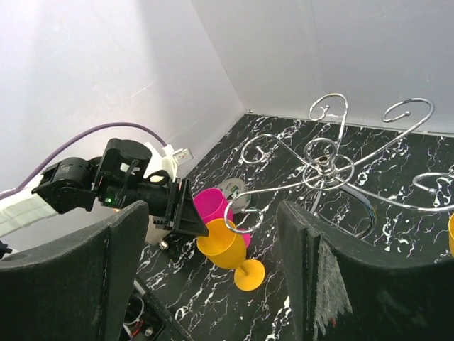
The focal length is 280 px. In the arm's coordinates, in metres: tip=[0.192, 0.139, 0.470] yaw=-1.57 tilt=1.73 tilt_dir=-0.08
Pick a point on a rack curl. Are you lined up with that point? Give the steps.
Rack curl: pixel (333, 177)
Where the gripper would land if it went straight down: below the image
Gap right in the image ≈ 0.075 m
Gap up in the image ≈ 0.125 m
Image right, in the arm's axes = (cos(yaw), sin(yaw)) = (cos(-1.57), sin(-1.57)) = (0.001, -1.000)
Image up, in the arm's axes = (-sin(yaw), cos(yaw)) = (1.000, 0.001)
Move = gap right · image right + gap up · image up = 0.075 · (0.001, -1.000) + 0.125 · (1.000, 0.001) = (0.125, -0.075) m
Goal = tip + move = (0.192, 0.139) + (0.125, -0.075) = (0.317, 0.064) m
Length of the move = √(0.125² + (-0.075)²) = 0.146 m
Lined up (within 0.02 m)? 0.146 ≥ 0.02, so no
